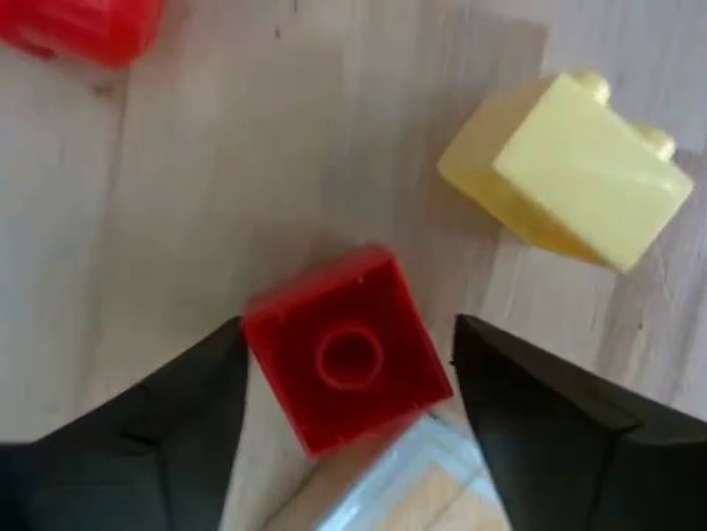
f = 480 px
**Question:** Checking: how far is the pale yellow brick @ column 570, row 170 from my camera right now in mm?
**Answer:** 84

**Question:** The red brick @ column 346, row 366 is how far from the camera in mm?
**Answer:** 97

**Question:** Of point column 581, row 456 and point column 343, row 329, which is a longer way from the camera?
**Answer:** point column 343, row 329

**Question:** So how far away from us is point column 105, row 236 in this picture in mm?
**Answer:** 107

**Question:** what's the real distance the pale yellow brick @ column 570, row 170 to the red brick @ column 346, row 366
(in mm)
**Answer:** 54

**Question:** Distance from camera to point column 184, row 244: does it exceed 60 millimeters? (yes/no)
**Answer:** Yes.

